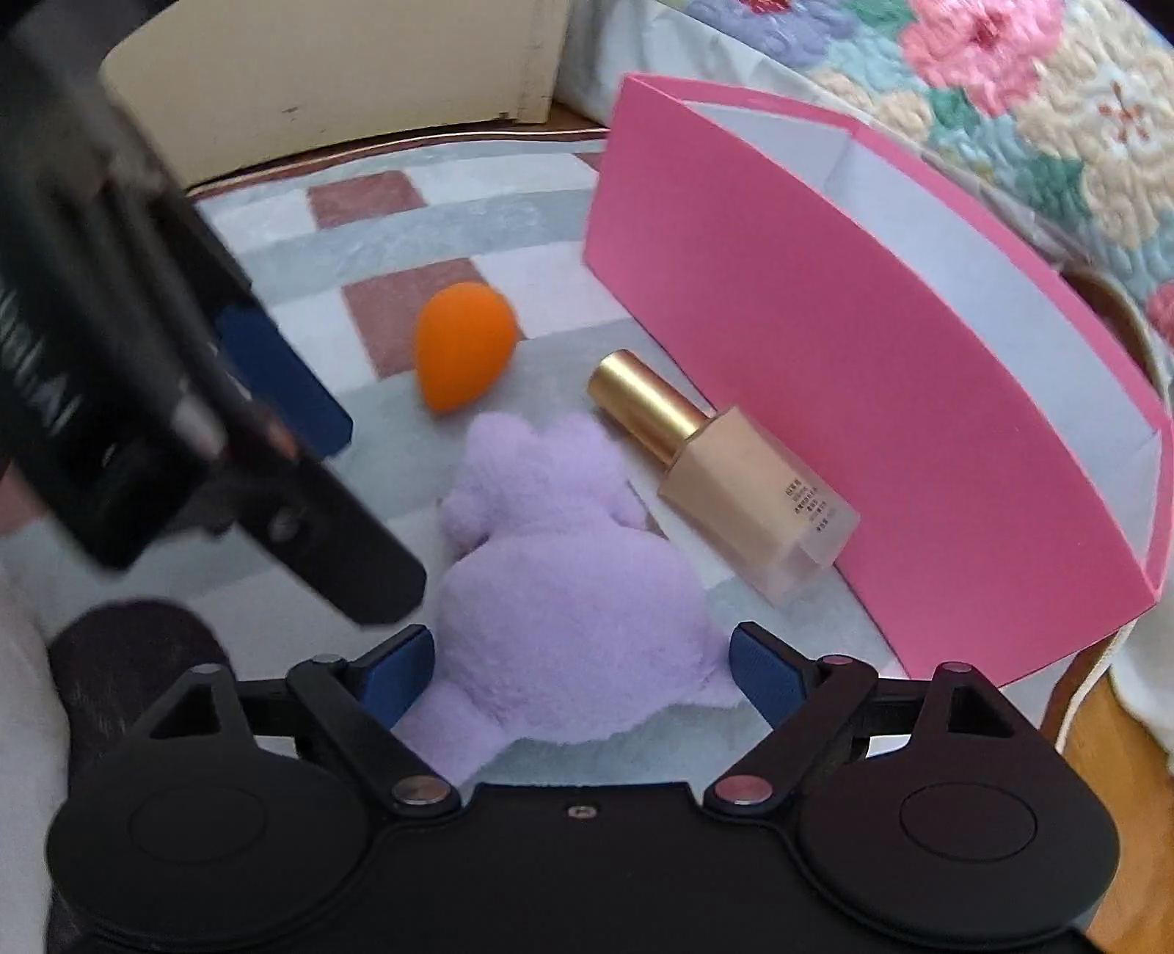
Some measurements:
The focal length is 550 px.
Operator: Which half of the picture (right or left) would you mask so that the part of the pink box at x=829, y=289 disappears?
Robot: Right
Operator: To slide the purple plush toy at x=572, y=627 toward the frosted foundation bottle at x=760, y=505, which way do I push it, right or left, from the camera's view?
Robot: Right
